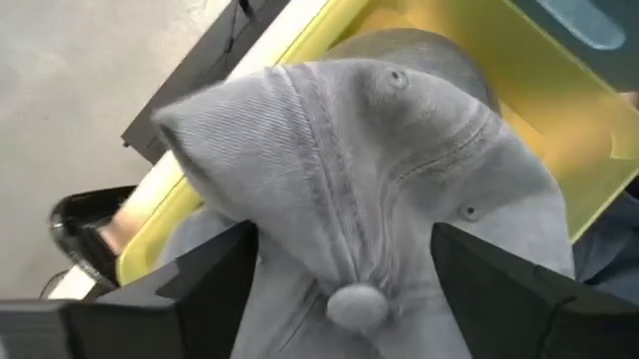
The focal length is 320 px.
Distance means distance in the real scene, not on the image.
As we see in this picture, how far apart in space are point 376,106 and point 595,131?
17.7cm

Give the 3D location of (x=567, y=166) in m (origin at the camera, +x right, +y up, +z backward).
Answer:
(0.161, 0.011, -0.210)

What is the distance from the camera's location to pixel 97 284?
9.17 inches

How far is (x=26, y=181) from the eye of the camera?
1096mm

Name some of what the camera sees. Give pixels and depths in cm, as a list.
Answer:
- yellow tray (540, 90): 20.9 cm
- grey hat (379, 199): 11.1 cm

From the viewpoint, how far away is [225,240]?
86 mm

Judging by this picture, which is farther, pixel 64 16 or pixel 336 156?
pixel 64 16

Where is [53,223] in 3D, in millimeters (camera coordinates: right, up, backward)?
(-175, -27, -209)

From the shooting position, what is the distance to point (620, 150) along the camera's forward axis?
7.19 inches

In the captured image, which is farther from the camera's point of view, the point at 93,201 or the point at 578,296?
the point at 93,201

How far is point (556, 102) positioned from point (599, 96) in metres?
0.029

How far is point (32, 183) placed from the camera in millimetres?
1097

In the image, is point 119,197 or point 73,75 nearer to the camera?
point 119,197

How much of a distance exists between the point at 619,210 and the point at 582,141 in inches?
2.25

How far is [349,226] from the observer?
10.6cm

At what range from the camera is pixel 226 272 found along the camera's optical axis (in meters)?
0.077

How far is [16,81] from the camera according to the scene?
1085mm

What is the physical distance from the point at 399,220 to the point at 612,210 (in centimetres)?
19.7
